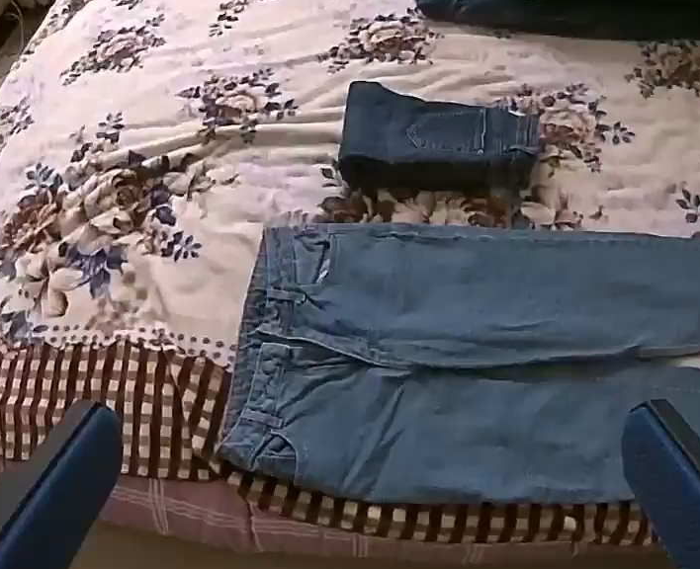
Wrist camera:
the spot at (185,195) depth (meters): 1.036
the floral quilt @ (167,108) observed depth (meters): 1.152
closer: the spot at (513,287) or the spot at (132,142): spot at (513,287)
estimated 3D distance, the floral quilt @ (167,108) to the spot at (132,142) (meters): 0.105
range delta the spot at (437,302) minus the spot at (580,440) (meters): 0.122
